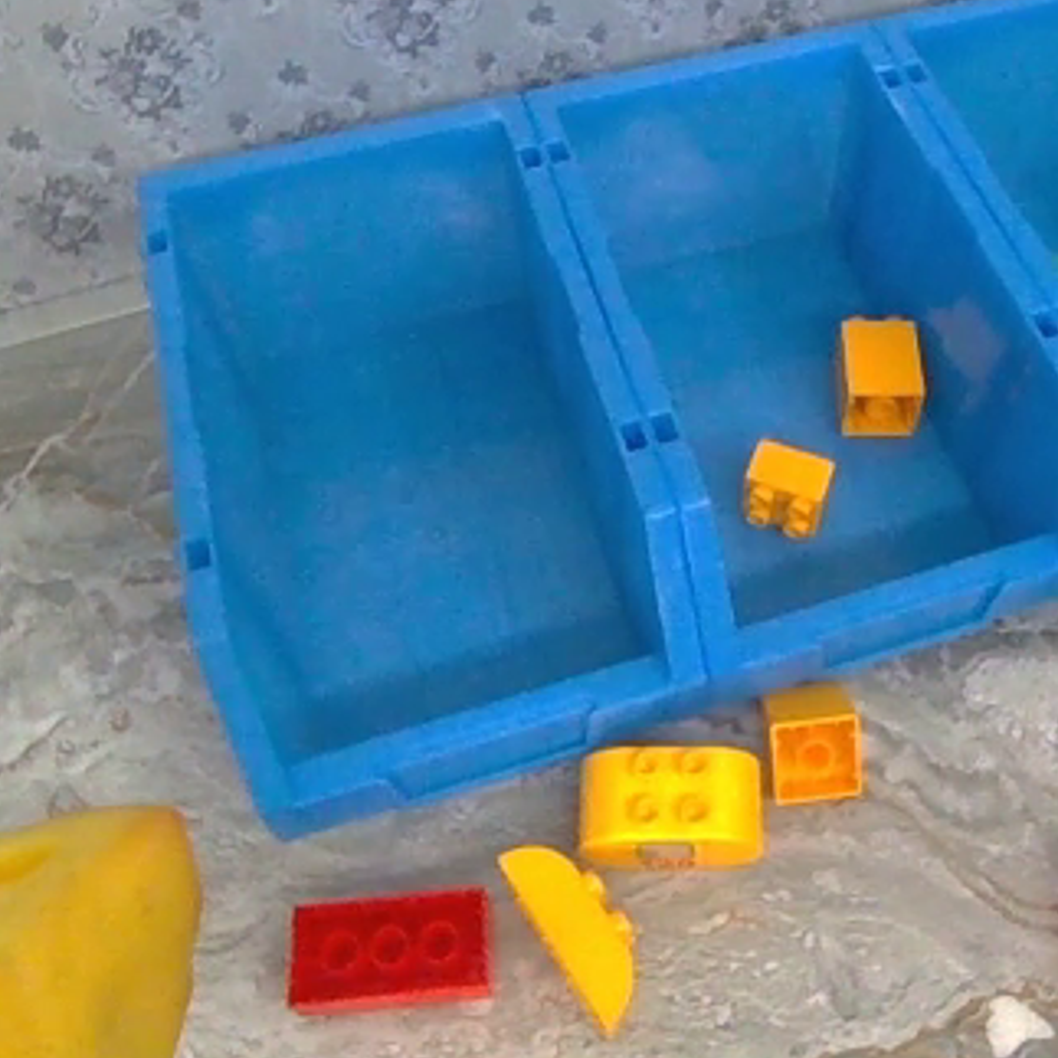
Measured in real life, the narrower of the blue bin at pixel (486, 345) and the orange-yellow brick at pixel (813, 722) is the orange-yellow brick.
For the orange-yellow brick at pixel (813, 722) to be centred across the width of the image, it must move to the left.
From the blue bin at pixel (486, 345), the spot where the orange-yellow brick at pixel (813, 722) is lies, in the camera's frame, 135 mm to the right, 137 mm down and 125 mm back.
